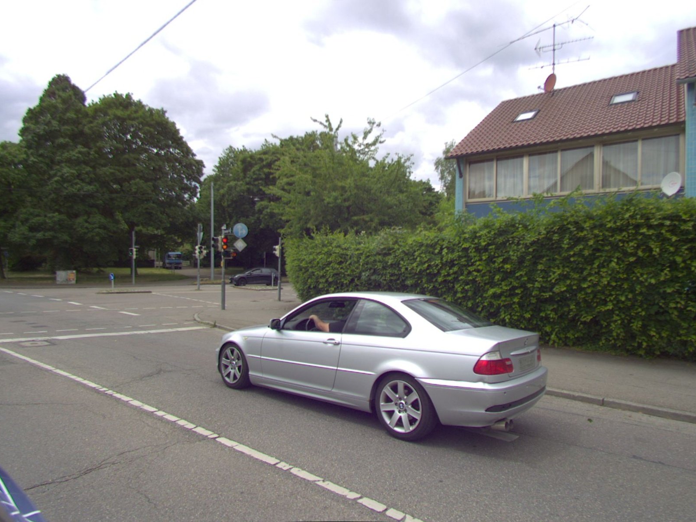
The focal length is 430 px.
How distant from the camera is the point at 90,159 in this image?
36.6 metres

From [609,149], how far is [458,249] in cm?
795

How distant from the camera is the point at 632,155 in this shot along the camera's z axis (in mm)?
13673

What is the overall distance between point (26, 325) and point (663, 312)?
13.9 m

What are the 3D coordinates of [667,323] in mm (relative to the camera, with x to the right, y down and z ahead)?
(5524, 1051, 7624)

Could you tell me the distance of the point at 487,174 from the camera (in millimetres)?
16393

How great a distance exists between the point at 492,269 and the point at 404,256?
7.64 ft

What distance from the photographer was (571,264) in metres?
8.27

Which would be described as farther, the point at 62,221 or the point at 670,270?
the point at 62,221

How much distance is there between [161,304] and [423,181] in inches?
477

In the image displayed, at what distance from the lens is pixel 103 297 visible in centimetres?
2107

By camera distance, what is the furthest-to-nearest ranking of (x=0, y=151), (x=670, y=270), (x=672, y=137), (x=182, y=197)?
(x=182, y=197), (x=0, y=151), (x=672, y=137), (x=670, y=270)

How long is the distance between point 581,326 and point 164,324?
1030 centimetres

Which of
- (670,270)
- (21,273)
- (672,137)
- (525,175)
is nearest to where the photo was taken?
(670,270)

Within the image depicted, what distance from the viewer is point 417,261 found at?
10967mm

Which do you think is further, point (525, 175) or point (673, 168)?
point (525, 175)

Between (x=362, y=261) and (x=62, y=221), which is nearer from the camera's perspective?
(x=362, y=261)

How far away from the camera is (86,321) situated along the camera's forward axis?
11861 mm

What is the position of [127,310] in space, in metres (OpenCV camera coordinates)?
(-7.93, 1.72, 15.45)

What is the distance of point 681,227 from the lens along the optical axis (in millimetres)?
7278

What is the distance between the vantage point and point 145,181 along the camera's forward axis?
3768 centimetres

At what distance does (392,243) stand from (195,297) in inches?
558

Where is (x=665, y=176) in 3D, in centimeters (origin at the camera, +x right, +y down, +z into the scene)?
(894, -230, 1238)
